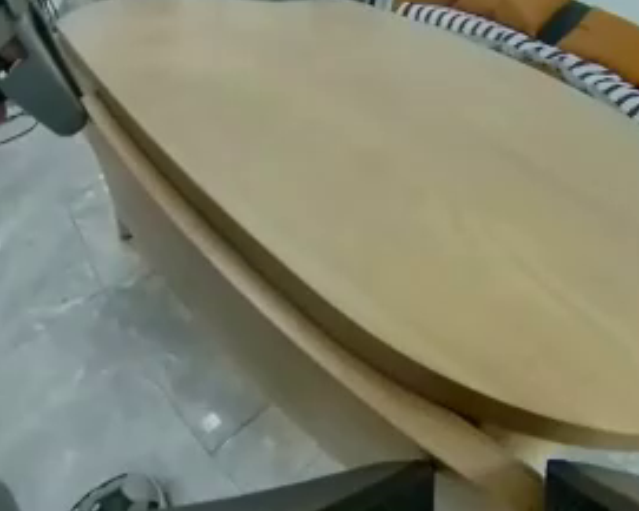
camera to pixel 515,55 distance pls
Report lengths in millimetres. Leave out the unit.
1225

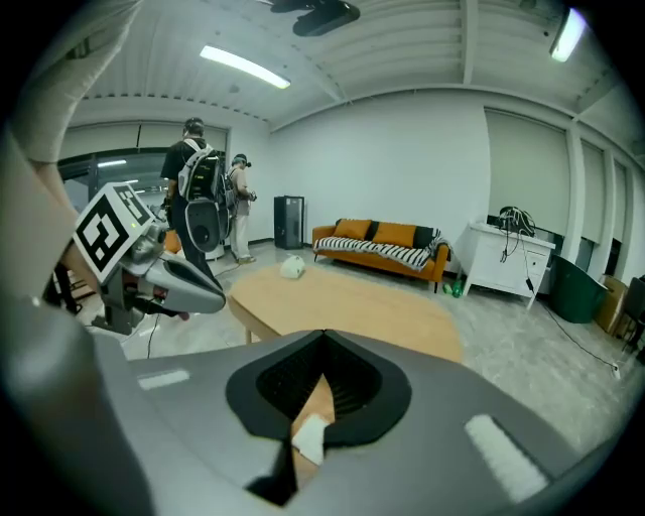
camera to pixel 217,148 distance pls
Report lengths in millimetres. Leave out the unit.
2312

